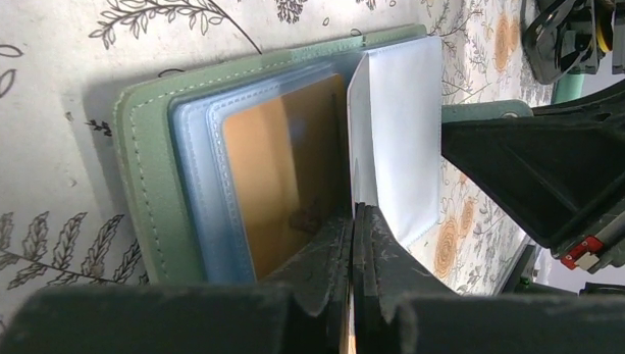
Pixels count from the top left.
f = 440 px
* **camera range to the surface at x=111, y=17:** 0.093 meters
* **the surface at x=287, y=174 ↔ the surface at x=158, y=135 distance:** 0.042 meters
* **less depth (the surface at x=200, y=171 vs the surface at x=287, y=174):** the surface at x=200, y=171
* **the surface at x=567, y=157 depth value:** 0.187 meters
